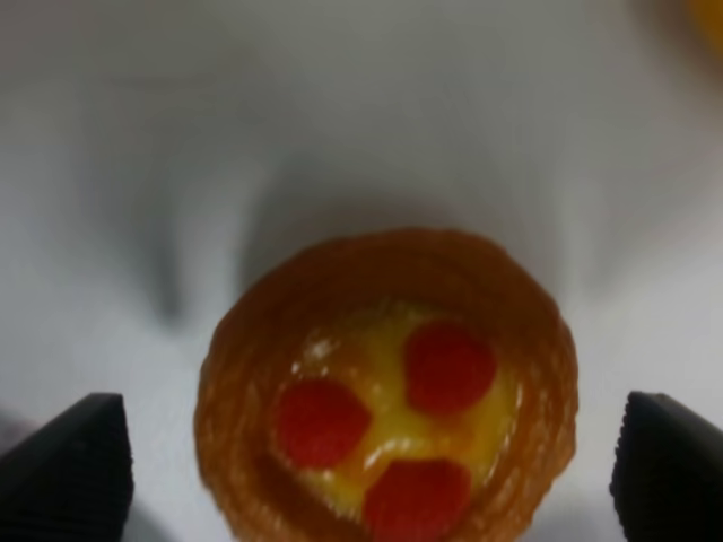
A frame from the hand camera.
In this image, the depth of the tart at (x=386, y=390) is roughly 117 millimeters.
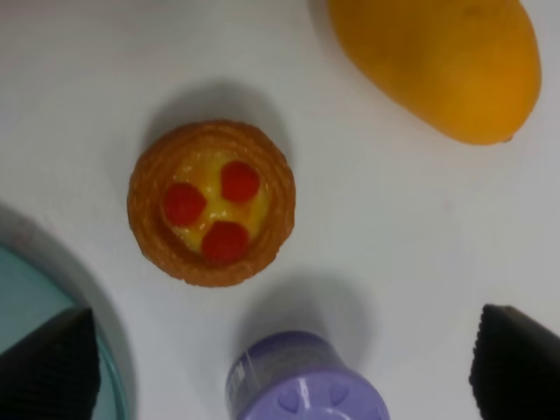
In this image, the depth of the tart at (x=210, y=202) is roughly 217 millimeters.
